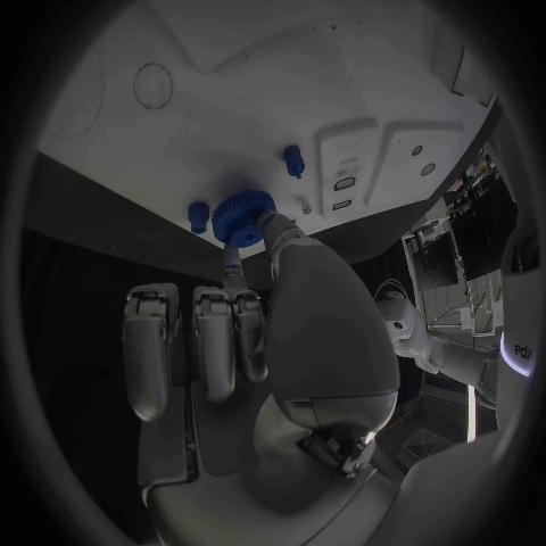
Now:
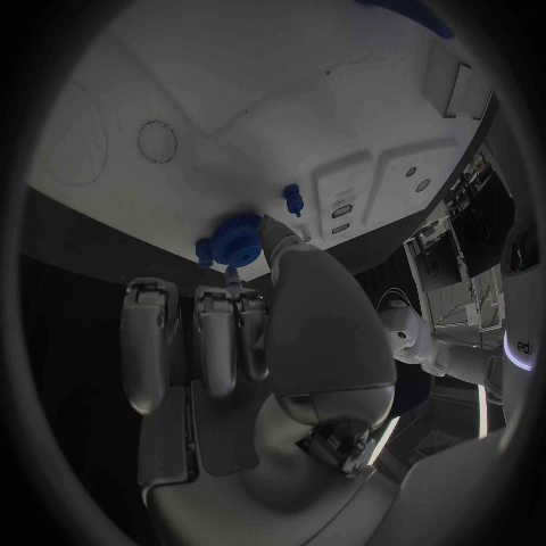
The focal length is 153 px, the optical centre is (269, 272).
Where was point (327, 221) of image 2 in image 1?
[328, 193]
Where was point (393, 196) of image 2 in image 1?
[397, 175]
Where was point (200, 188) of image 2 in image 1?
[195, 141]
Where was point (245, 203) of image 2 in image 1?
[242, 162]
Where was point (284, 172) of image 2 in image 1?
[285, 130]
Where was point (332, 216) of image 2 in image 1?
[334, 188]
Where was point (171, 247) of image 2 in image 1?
[163, 211]
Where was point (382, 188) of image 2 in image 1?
[387, 163]
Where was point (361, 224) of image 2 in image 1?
[363, 204]
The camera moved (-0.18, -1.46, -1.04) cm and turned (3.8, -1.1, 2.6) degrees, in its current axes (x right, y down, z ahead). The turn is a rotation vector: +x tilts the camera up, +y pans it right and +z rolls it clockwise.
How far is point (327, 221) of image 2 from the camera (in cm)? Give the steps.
In image 1: (328, 193)
Lens distortion: too large to triangulate
Estimated depth ≈ 16.3 cm
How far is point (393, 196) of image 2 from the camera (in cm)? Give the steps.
In image 1: (397, 175)
Lens distortion: too large to triangulate
Estimated depth ≈ 14.0 cm
